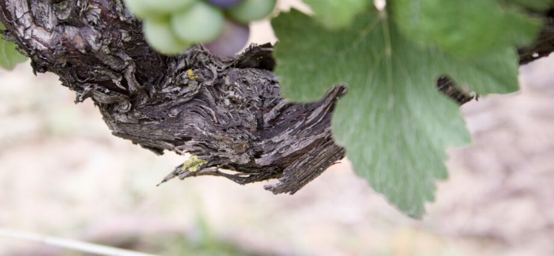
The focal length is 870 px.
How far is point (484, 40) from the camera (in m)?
0.221
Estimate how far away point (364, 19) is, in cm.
26.9
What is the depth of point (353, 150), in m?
0.269
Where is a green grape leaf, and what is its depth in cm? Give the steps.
Location: (386, 98)
Endpoints: (272, 24), (465, 143)
Size in the image = sqrt((465 - 272)^2 + (143 - 24)^2) = 227 px
Physical size ≈ 7.1 cm
Distance from the camera = focal length * physical size / size in the image = 870 * 7.1 / 227 = 27.2 cm
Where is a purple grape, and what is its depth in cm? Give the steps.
Location: (229, 40)
Endpoints: (212, 53), (247, 26)
Size in the image = sqrt((247 - 212)^2 + (53 - 26)^2) = 44 px
Physical size ≈ 1.3 cm
Distance from the camera = focal length * physical size / size in the image = 870 * 1.3 / 44 = 25.7 cm
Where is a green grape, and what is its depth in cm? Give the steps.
Location: (163, 37)
Endpoints: (143, 21), (182, 52)
Size in the image = sqrt((182 - 143)^2 + (52 - 21)^2) = 50 px
Physical size ≈ 1.4 cm
Distance from the camera = focal length * physical size / size in the image = 870 * 1.4 / 50 = 24.4 cm
